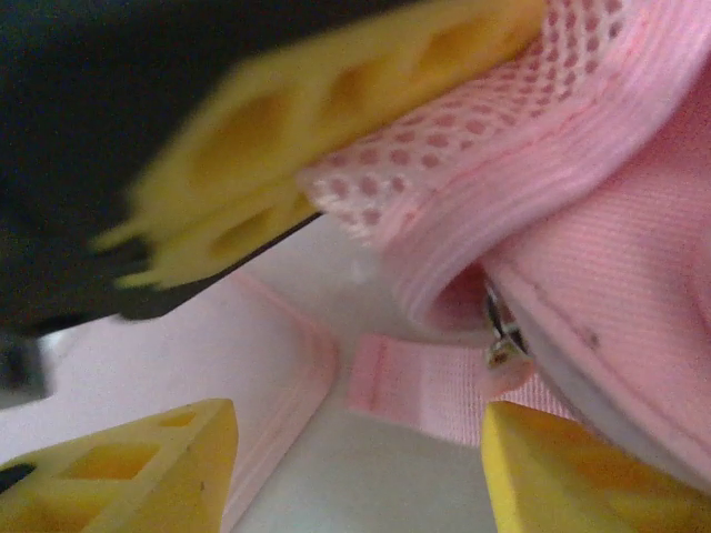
Q1. How far away does the spot at x=214, y=463 sit from the point where this was shot?
A1. About 8.2 cm.

Q2. Depth-wise, the spot at x=508, y=461 or the spot at x=111, y=418: which comes first?
A2. The spot at x=508, y=461.

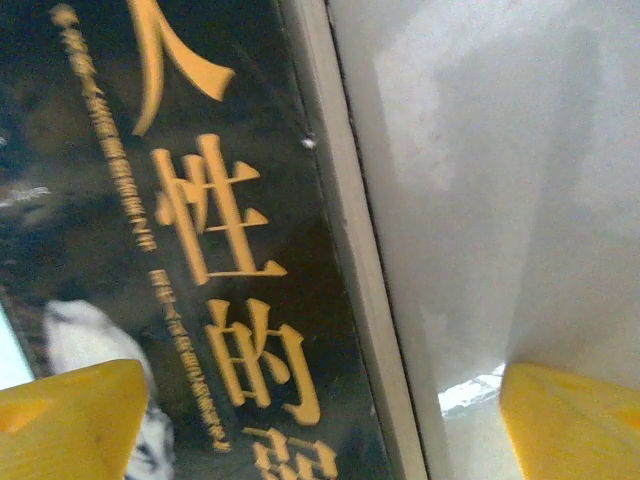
Q3. How far away does the spot at x=594, y=397 sit from the point where this was shot?
A3. About 7.2 cm.

Q4. Depth-wise, the spot at x=408, y=132 or the spot at x=139, y=291: which comes first?
A4. The spot at x=408, y=132.

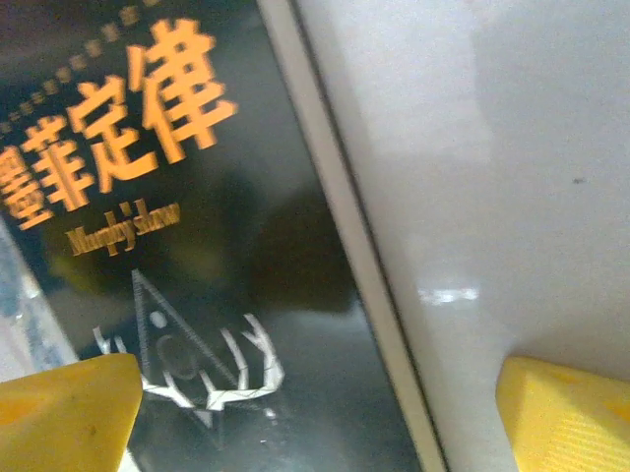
Q5. How far away does the spot at x=111, y=367 sit from the point where this was shot?
A5. About 8.3 cm.

